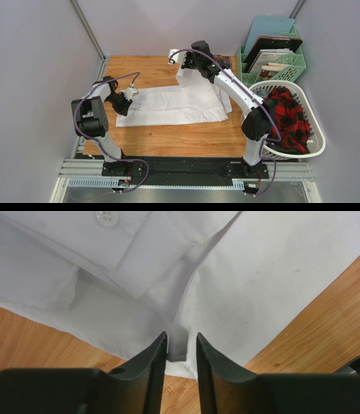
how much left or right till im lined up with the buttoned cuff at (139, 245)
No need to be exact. Left 28 mm.
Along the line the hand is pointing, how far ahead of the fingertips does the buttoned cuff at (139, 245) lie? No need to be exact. 29 mm.
